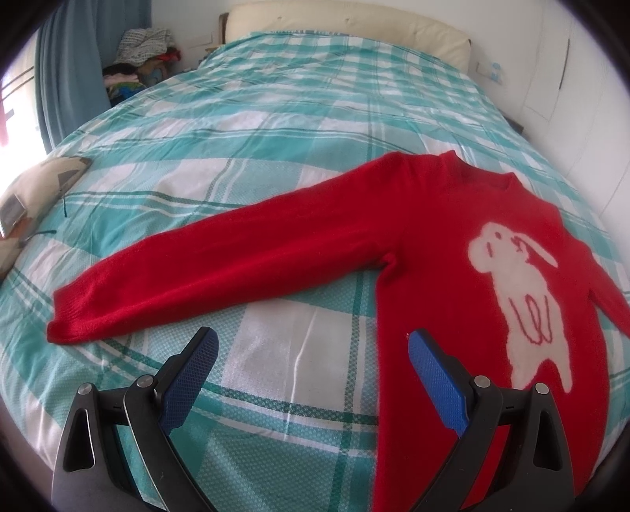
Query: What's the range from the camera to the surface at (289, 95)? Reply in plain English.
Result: Somewhere near 48.2 cm.
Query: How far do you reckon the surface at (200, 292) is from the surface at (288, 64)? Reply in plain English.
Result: About 119.3 cm.
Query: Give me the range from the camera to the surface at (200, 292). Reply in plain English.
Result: It's about 15.5 cm away.
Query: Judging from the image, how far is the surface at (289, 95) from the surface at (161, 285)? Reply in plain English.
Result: It's about 52.8 cm.
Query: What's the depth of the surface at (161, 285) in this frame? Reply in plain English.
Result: It's 16.5 cm away.
